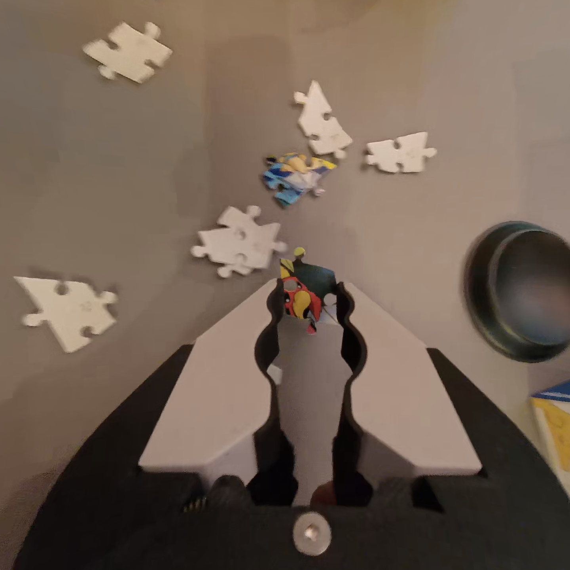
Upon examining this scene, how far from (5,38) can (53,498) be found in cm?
22.8

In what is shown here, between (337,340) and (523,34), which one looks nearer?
(337,340)

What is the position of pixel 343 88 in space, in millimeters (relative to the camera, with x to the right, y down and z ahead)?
(38, -119, 207)

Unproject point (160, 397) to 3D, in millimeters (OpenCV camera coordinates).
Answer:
(-30, 28, 78)

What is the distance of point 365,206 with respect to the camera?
0.629 feet

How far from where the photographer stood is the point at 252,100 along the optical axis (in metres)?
0.197

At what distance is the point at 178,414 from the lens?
2.86 inches

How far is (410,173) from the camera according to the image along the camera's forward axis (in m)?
0.201

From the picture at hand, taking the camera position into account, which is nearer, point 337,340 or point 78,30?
point 337,340

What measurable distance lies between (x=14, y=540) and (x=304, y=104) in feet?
0.840

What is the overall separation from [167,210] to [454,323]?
17.3 cm

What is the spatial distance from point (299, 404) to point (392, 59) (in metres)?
0.224

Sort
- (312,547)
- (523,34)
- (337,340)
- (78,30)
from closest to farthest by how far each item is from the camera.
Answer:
(312,547), (337,340), (78,30), (523,34)

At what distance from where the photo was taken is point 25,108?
0.179m

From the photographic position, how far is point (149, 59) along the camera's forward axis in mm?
193

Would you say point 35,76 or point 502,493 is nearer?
point 502,493

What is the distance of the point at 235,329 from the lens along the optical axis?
0.332ft

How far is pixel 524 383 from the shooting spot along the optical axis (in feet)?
0.588

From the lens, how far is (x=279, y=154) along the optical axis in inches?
7.57

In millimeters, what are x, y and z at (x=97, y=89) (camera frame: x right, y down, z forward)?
(-96, -100, 186)

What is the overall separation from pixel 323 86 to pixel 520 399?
0.739 ft

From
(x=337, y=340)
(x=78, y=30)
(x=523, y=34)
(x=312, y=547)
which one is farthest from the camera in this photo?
(x=523, y=34)

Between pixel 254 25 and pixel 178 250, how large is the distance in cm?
14.6
